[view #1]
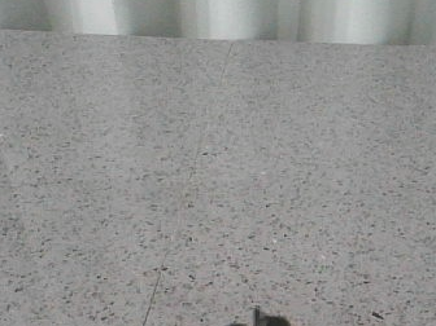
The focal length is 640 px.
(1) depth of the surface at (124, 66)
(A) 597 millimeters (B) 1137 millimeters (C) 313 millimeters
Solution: A
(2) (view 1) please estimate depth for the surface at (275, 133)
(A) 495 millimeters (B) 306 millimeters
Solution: A
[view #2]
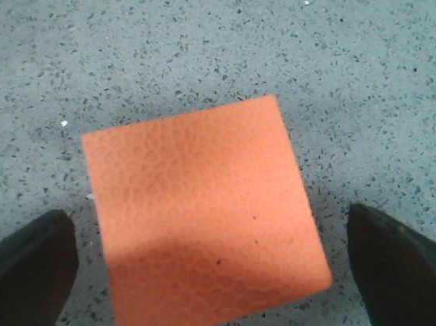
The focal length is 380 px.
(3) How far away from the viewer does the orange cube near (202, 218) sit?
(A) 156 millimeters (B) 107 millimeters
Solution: B
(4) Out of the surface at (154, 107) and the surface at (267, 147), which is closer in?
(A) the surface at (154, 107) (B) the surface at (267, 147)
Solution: B
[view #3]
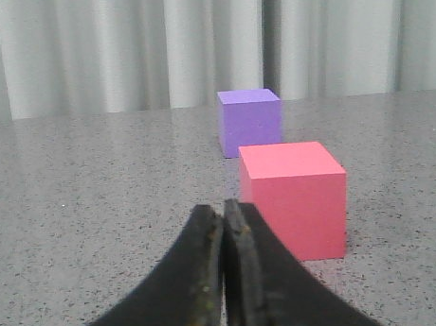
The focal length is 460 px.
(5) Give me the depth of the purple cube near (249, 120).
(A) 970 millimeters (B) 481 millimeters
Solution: B
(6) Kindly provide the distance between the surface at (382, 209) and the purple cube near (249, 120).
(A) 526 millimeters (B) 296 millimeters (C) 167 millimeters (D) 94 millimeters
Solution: C
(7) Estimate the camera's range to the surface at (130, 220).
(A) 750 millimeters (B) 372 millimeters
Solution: B
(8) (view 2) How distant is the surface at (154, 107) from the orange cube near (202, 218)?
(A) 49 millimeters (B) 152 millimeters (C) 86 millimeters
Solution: C
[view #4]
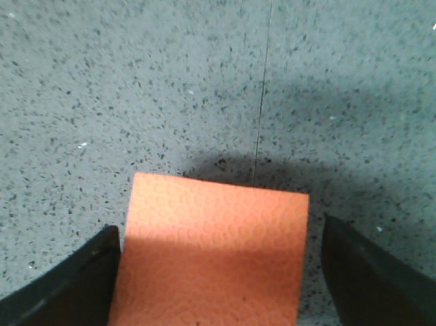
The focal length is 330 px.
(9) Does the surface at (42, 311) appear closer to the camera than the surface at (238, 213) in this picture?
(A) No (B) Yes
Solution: B
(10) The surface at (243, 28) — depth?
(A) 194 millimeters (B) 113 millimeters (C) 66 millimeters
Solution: A
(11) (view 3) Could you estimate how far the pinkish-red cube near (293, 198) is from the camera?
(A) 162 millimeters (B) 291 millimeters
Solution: B
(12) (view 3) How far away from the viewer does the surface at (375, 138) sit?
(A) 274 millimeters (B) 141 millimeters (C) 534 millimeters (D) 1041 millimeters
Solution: C
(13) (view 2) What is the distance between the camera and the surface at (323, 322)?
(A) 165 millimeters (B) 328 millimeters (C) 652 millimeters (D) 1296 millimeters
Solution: A
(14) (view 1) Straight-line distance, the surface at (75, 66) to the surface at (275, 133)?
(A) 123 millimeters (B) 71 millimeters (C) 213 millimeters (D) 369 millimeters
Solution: C
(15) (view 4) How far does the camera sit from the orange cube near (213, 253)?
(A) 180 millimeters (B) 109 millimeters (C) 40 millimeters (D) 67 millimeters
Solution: B
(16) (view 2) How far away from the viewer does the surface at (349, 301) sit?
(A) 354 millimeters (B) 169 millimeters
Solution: B
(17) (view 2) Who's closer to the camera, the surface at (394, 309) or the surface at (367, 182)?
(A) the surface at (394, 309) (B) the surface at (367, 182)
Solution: A
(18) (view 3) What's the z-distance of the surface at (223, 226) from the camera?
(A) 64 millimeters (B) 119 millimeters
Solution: B
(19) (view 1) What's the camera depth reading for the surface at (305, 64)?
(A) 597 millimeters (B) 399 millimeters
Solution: A
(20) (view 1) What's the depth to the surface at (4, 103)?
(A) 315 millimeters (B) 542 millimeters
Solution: B
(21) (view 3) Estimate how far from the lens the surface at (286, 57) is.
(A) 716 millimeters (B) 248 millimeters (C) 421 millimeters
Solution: A
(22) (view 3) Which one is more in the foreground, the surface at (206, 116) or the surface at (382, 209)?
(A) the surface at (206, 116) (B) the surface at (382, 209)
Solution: B
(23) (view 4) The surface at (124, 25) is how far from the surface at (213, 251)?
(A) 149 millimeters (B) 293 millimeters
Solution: A
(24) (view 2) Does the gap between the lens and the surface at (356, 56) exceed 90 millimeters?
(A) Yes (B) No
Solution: A
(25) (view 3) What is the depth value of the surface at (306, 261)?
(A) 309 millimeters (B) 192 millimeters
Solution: A
